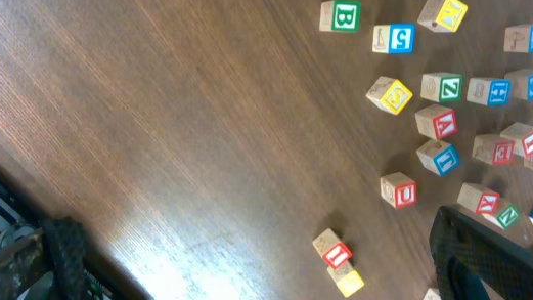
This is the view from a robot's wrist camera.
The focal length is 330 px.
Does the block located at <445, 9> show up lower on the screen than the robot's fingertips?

No.

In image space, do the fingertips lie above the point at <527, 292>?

Yes.

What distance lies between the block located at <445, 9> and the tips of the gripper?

37.2 cm.

